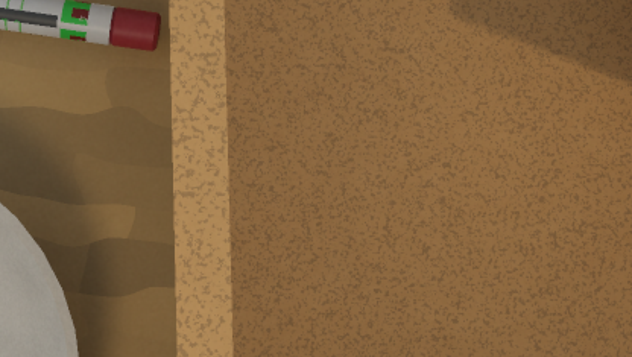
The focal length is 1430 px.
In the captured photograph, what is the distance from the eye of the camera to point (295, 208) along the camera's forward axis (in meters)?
0.42

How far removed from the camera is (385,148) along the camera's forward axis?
1.397 feet

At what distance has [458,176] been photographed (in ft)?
1.40

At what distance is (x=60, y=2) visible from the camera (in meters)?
0.41

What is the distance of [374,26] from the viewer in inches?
16.86

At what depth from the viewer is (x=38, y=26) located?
41.3 cm

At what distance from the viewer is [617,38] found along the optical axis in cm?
43.4
